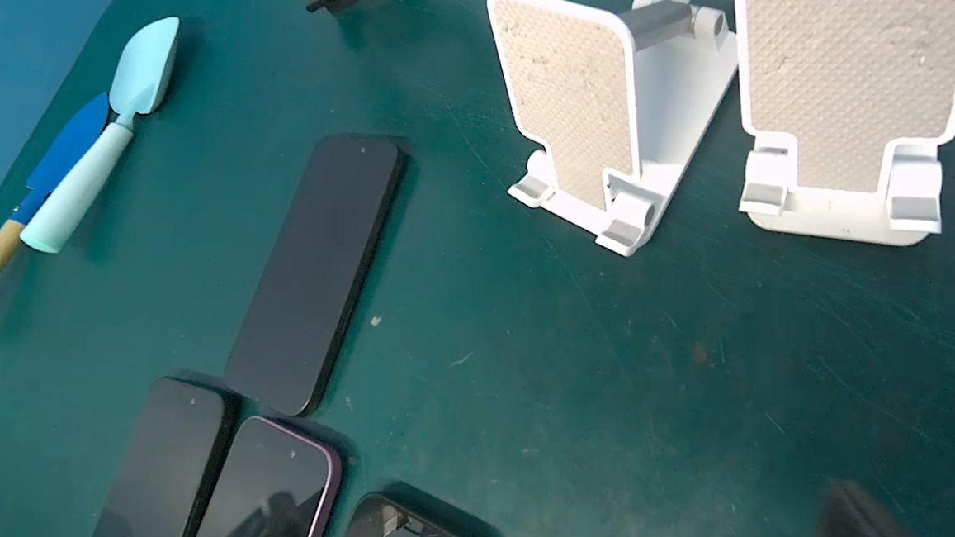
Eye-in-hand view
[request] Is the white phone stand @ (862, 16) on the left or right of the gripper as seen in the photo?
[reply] right
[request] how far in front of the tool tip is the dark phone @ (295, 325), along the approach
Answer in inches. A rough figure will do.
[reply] 7
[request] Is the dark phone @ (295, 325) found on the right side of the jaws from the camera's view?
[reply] no
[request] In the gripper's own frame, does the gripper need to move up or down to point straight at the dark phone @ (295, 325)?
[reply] down
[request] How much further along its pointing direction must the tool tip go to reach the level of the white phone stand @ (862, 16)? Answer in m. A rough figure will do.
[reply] 0.10
